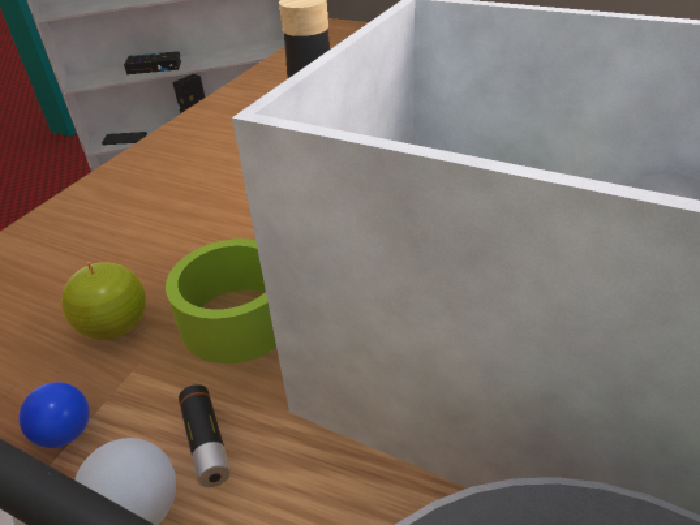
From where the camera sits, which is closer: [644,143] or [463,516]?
[463,516]

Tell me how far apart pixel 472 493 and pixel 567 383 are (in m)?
0.07

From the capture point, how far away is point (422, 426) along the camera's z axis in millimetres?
352

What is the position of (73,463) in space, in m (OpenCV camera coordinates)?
(-0.183, 0.133, 0.396)

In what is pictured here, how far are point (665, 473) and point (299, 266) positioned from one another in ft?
0.66

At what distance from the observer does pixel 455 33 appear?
40.7 cm

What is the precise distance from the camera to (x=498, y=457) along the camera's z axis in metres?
0.33

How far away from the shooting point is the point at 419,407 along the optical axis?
342 millimetres

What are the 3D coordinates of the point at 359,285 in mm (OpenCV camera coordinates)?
(5, 12, 307)

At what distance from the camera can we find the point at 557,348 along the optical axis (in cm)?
26.8

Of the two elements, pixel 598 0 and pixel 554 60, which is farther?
pixel 598 0

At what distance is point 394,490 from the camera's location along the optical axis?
1.209ft

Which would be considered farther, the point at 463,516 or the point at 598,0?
the point at 598,0

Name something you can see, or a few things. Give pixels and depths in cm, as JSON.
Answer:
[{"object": "battery", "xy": [204, 437], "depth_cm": 38.2}, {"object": "ball", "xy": [54, 414], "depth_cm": 38.2}]

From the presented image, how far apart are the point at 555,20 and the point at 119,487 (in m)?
0.37

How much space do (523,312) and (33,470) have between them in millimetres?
211

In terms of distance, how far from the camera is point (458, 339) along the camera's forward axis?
295 mm

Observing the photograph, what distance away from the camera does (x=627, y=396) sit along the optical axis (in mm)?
264
